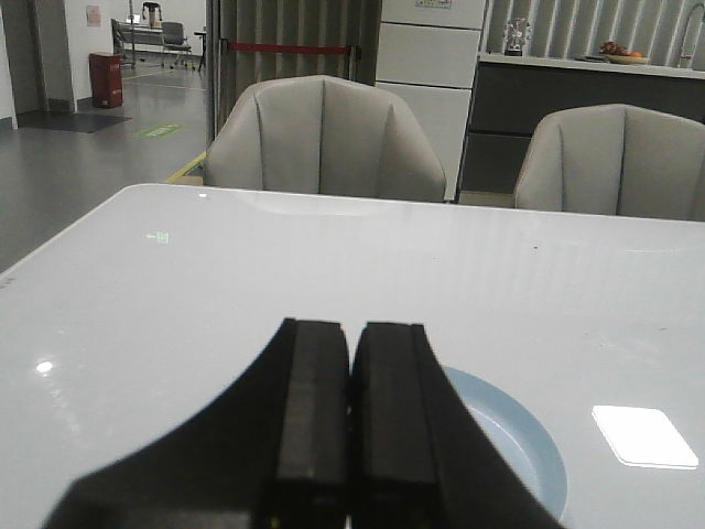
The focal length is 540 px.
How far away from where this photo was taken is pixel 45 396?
15.51 inches

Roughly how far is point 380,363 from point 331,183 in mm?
1091

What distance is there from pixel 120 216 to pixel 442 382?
0.763 m

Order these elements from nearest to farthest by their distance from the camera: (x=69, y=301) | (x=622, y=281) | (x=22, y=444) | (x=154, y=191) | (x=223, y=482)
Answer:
(x=223, y=482) < (x=22, y=444) < (x=69, y=301) < (x=622, y=281) < (x=154, y=191)

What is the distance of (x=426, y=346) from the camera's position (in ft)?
0.345

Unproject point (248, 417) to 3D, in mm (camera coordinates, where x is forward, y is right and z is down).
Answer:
(80, -15, 26)

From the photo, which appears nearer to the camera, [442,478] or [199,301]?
[442,478]

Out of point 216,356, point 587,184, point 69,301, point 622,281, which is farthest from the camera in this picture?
point 587,184

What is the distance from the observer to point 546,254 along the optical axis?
29.09 inches

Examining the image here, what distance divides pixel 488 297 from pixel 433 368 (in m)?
0.521

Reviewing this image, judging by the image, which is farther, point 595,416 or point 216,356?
point 216,356

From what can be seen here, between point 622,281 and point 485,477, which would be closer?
point 485,477

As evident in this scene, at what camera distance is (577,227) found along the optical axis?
0.859 metres

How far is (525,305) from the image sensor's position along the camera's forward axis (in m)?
0.584

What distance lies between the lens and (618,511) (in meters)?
0.327

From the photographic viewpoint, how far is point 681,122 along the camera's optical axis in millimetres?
1064

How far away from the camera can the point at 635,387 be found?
452 mm

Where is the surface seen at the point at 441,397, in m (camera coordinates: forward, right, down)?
(0.089, 0.014, 0.026)

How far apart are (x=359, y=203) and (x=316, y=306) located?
0.392m

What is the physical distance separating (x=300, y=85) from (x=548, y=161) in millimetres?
537

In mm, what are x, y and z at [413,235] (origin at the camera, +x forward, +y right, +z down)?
(779, 87, -7)

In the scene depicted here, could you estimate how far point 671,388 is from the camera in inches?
17.85

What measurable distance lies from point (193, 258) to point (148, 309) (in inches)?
5.27
